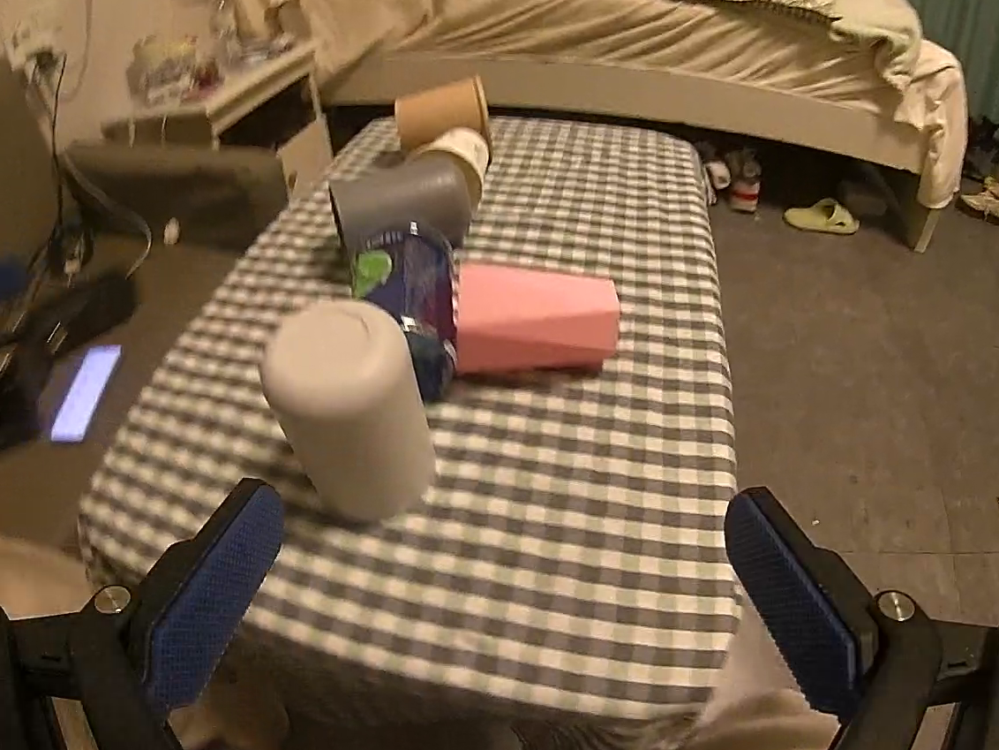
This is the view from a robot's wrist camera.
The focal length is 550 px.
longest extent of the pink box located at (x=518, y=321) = 3.7 inches
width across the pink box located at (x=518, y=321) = 2.3 inches
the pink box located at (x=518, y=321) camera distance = 12.0 inches
